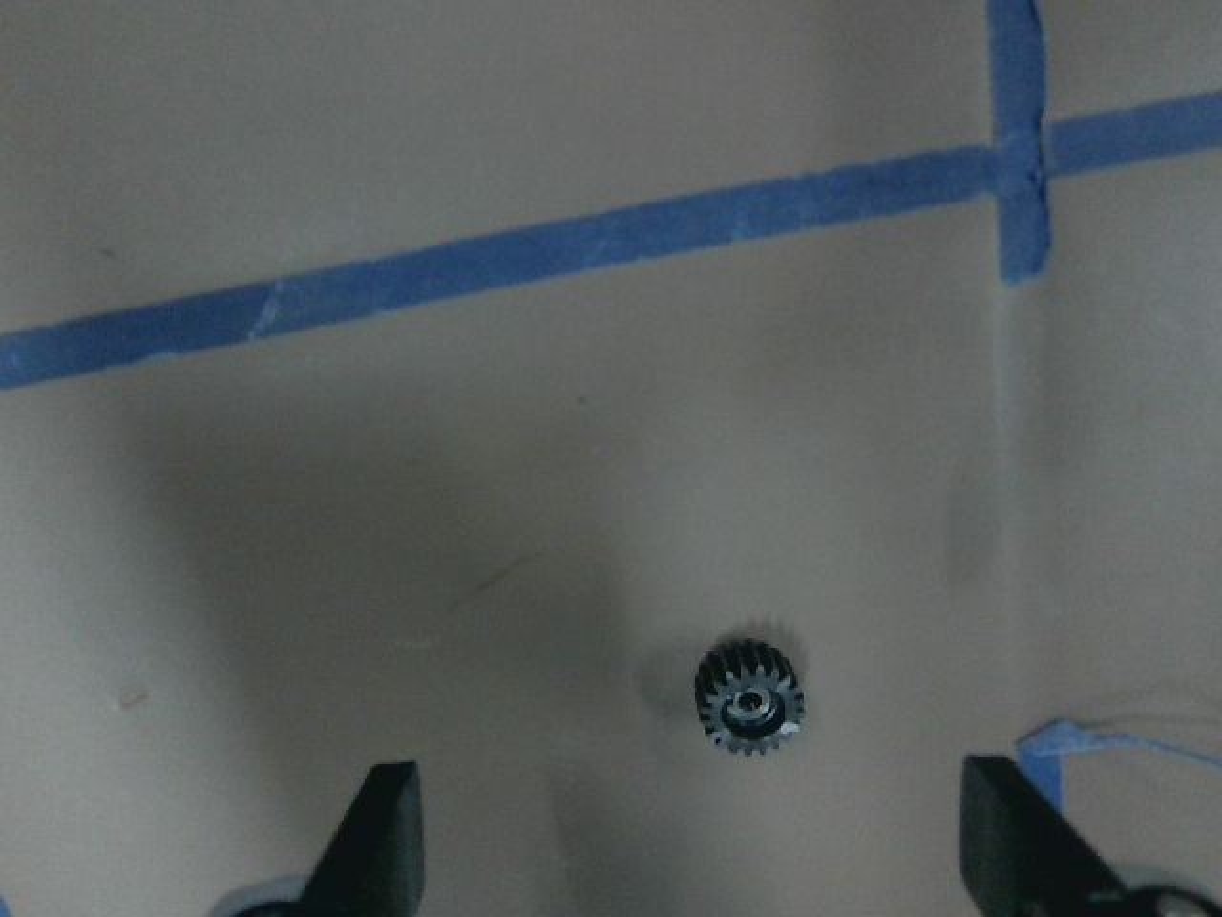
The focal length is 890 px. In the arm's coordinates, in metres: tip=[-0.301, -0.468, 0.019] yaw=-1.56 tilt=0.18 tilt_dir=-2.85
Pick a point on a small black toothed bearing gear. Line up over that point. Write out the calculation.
Small black toothed bearing gear: pixel (749, 696)
Going straight down, the gripper lands at: (666, 686)
Error right in the picture ≈ 0.017 m
Error up in the picture ≈ -0.001 m
Picture right, in the arm's axes = (cos(yaw), sin(yaw)) = (cos(-1.56), sin(-1.56)) = (0.011, -1.000)
Picture up, in the arm's axes = (-sin(yaw), cos(yaw)) = (1.000, 0.011)
Move = error right * picture right + error up * picture up = 0.017 * (0.011, -1.000) + (-0.001) * (1.000, 0.011) = (-0.001, -0.017) m
Target = tip + move = (-0.301, -0.468) + (-0.001, -0.017) = (-0.302, -0.485) m
Length of the move = sqrt((-0.001)^2 + (-0.017)^2) = 0.017 m
Lined up to begin with (within 0.02 m)? 0.017 < 0.02, so yes
